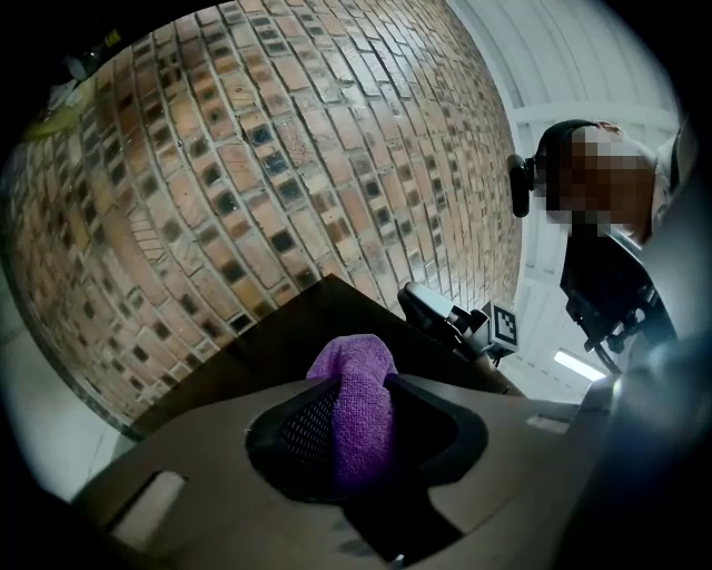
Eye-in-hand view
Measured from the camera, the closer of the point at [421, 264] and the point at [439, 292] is the point at [421, 264].
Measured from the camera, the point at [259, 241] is 306 millimetres away.
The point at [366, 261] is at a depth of 436 millimetres.
